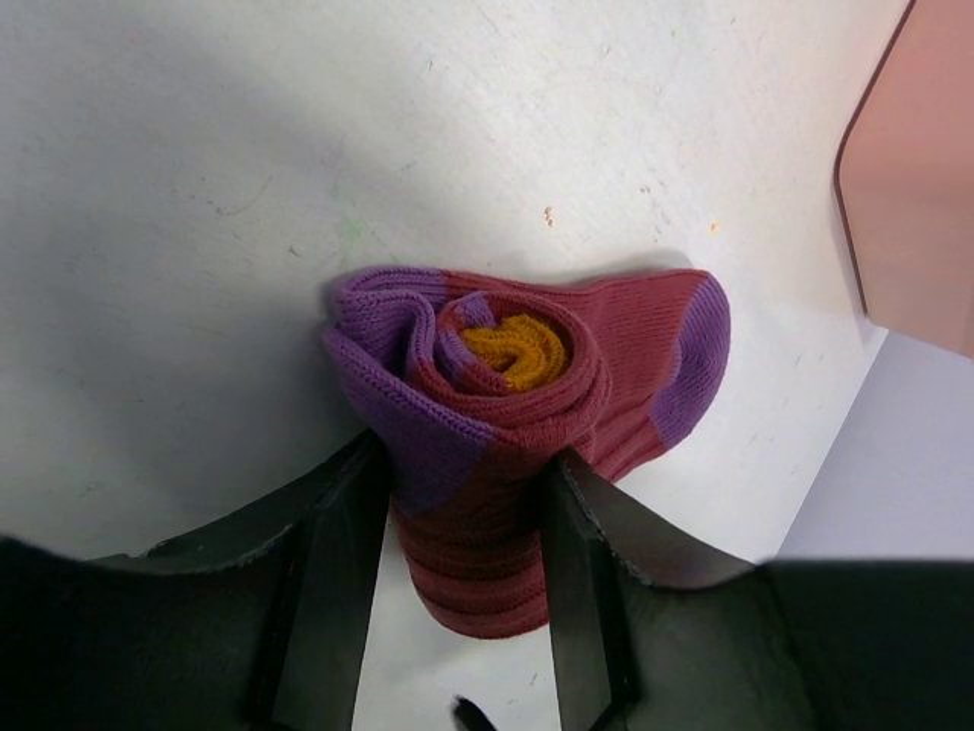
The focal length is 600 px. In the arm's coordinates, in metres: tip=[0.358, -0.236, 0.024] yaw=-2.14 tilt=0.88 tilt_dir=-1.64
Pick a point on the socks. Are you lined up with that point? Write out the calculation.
Socks: at (502, 398)
Where the gripper would land if lowered straight down: (461, 440)
Error right in the picture ~ -0.003 m
Error up in the picture ~ 0.022 m
Picture right, in the arm's axes = (cos(yaw), sin(yaw)) = (cos(-2.14), sin(-2.14)) = (-0.539, -0.842)
Picture up, in the arm's axes = (-sin(yaw), cos(yaw)) = (0.842, -0.539)
Move = error right * picture right + error up * picture up = -0.003 * (-0.539, -0.842) + 0.022 * (0.842, -0.539) = (0.020, -0.009) m
New position = tip + move = (0.358, -0.236) + (0.020, -0.009) = (0.378, -0.245) m
Length of the move = sqrt(0.020**2 + (-0.009)**2) = 0.022 m
Lined up (within 0.02 m)? 0.022 >= 0.02, so no
